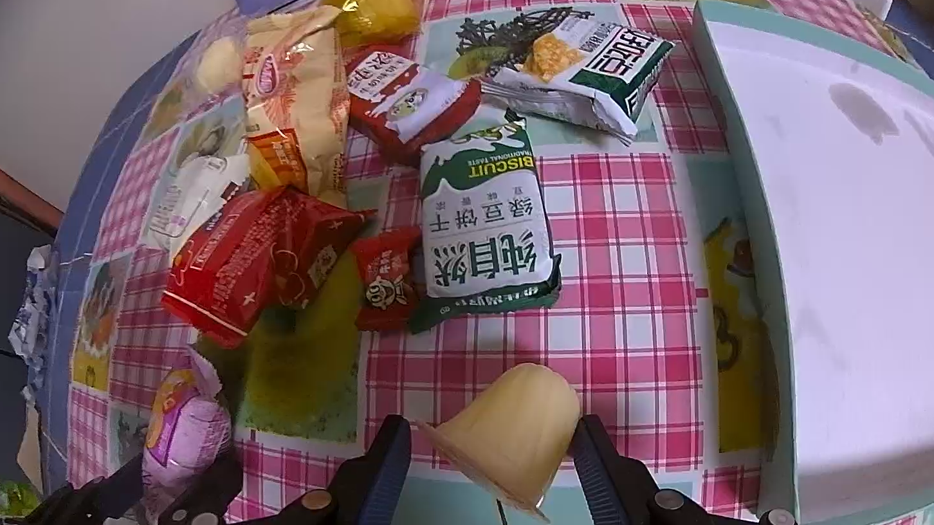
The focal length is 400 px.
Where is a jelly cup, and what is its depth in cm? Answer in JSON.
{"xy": [514, 438], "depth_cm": 10.2}
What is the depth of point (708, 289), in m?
0.127
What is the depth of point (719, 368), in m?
0.120
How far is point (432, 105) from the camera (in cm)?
14.6
